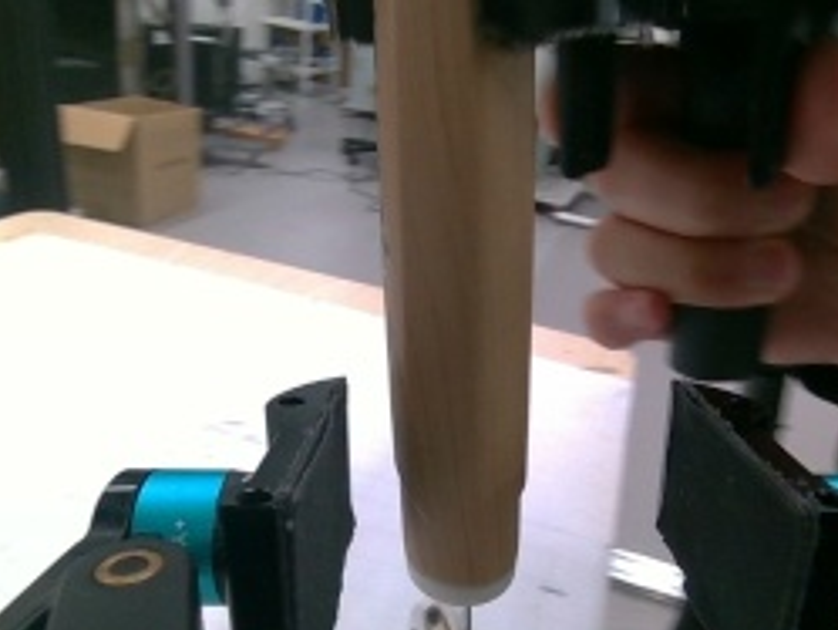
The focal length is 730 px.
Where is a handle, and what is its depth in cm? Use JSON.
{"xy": [456, 288], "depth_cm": 8.9}
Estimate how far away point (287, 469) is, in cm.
8.1
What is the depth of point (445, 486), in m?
0.10
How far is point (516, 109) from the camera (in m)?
0.09
